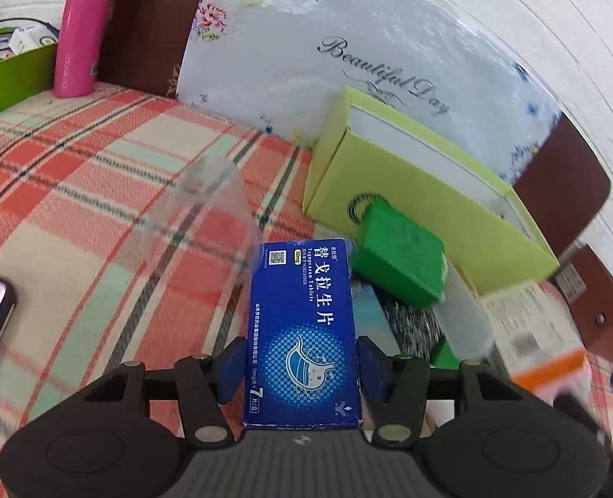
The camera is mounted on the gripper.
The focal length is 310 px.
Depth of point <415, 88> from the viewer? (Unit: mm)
~321 mm

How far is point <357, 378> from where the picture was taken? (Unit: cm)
~12 cm

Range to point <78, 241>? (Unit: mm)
~160 mm

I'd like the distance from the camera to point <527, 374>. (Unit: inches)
~5 in

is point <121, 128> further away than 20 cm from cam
Yep

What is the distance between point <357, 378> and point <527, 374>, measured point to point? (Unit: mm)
~113 mm

